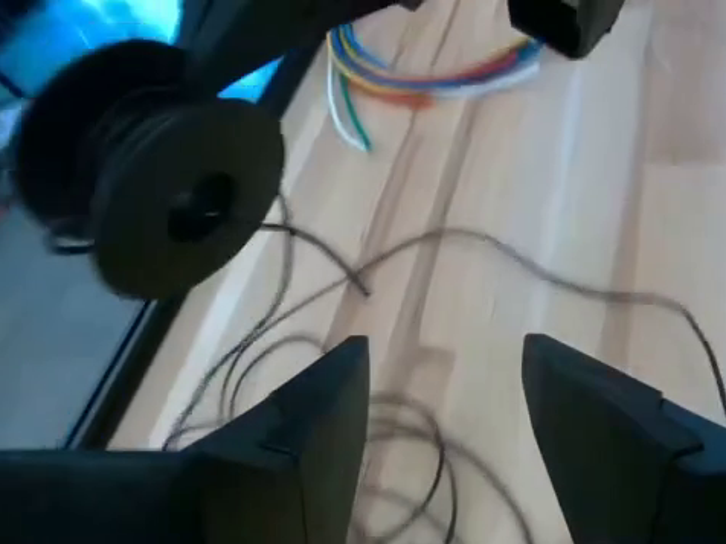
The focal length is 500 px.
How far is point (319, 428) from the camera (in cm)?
6.6
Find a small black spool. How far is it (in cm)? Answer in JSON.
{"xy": [148, 162], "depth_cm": 12.3}
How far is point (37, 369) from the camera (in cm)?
172.1
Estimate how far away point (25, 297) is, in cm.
199.3
